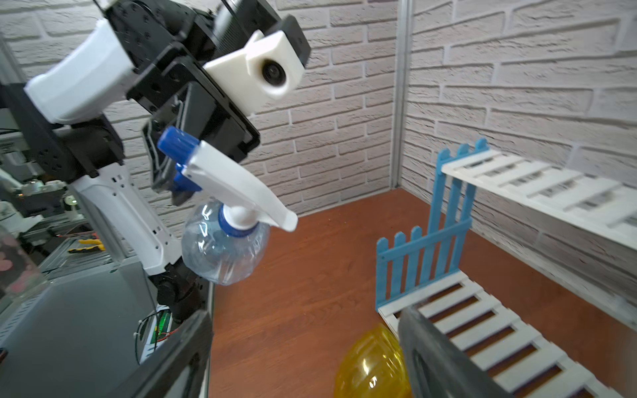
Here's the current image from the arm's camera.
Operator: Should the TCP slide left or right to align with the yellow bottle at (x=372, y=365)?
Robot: Should be right.
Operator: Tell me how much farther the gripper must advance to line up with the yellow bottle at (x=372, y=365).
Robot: 12.1 cm more.
